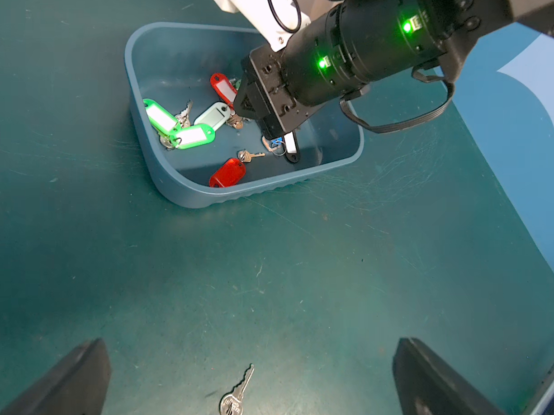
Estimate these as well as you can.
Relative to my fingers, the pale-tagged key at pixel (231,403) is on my left.
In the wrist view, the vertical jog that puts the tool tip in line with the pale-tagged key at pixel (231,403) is 0.171m down.
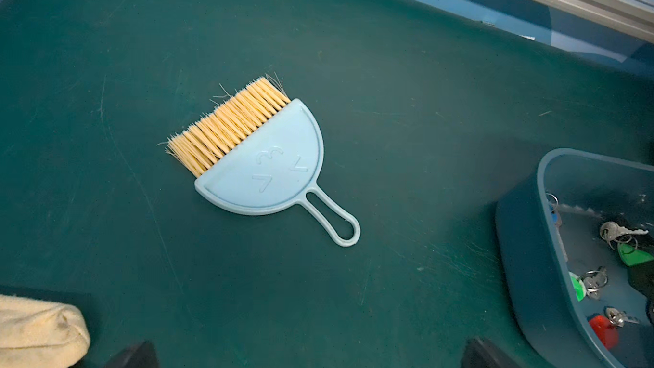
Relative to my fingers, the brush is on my left.
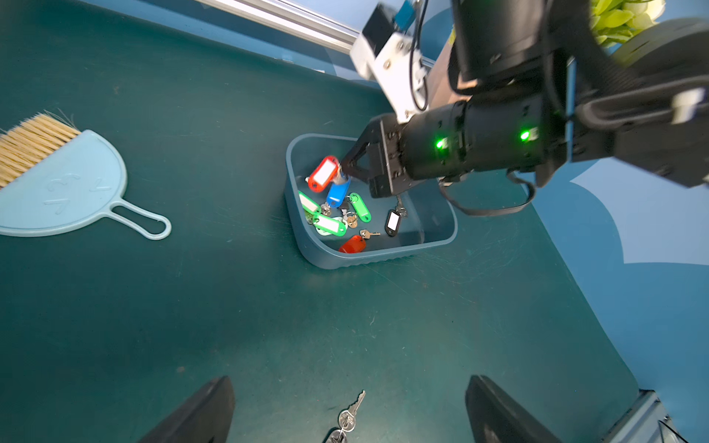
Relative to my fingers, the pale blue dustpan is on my left.
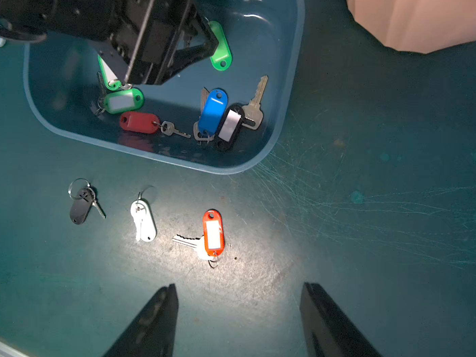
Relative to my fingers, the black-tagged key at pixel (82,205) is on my left.
